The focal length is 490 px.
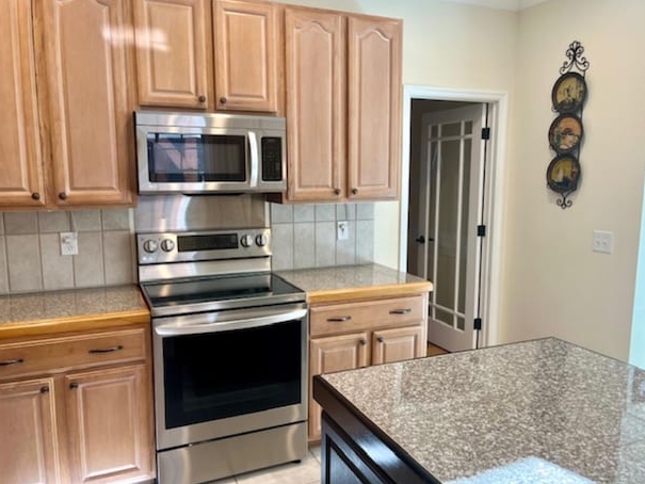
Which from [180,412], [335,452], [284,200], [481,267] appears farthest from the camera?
[481,267]

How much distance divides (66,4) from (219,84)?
718 mm

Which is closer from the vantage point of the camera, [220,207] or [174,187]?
[174,187]

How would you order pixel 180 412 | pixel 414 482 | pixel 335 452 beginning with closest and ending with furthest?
pixel 414 482
pixel 335 452
pixel 180 412

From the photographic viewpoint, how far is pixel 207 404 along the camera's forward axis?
2297 millimetres

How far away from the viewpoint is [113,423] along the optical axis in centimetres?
217

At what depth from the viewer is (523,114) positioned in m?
3.51

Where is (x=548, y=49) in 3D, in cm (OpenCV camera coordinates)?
(153, -130, 331)

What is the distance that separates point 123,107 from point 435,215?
2777mm

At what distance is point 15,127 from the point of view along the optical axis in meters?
2.11

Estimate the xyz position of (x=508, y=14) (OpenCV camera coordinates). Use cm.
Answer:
(132, -162, 348)

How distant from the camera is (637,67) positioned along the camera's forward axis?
2781 mm

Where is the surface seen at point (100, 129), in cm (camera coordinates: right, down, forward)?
(-102, -52, 224)

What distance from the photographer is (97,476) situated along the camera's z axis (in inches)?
85.9

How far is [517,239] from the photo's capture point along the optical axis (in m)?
3.63

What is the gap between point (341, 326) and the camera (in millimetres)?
2565

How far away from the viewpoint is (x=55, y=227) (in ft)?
8.24

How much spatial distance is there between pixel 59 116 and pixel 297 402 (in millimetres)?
1754

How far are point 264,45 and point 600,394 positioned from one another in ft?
6.91

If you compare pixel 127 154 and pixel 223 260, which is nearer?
pixel 127 154

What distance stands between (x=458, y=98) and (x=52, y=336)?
9.33 feet

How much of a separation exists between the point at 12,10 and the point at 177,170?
925 millimetres

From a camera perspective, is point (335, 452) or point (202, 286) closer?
point (335, 452)
